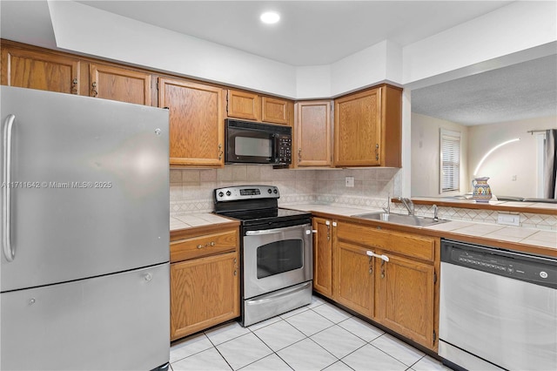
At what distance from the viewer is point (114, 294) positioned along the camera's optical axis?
4.98 feet

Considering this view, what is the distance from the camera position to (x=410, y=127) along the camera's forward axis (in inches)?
106

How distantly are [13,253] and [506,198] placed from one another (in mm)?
3572

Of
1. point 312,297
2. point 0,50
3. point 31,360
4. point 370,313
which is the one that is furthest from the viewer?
point 312,297

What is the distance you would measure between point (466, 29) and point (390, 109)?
0.75m

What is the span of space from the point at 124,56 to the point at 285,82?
1472 millimetres

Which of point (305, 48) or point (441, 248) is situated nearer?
point (441, 248)

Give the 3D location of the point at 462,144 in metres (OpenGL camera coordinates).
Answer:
(2.26, 0.51, -3.35)

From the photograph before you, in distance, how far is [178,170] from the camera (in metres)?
2.56

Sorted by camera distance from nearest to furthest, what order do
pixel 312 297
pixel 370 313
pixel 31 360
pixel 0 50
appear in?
1. pixel 31 360
2. pixel 0 50
3. pixel 370 313
4. pixel 312 297

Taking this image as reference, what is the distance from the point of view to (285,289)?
8.13 ft

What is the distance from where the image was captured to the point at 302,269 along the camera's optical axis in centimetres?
259

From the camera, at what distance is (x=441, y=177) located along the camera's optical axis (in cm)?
335

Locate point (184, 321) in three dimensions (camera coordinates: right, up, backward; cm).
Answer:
(-69, -99, -199)

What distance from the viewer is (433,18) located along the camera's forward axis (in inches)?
79.3

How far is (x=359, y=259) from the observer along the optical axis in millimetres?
2297

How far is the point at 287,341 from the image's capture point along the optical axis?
206 centimetres

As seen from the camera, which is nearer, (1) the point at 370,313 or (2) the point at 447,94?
(1) the point at 370,313

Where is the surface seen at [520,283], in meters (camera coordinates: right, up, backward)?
(1.29, -0.52, -1.46)

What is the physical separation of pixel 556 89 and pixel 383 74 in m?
1.48

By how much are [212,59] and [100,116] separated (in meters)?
1.23

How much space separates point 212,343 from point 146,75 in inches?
82.7

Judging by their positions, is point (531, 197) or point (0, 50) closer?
point (0, 50)
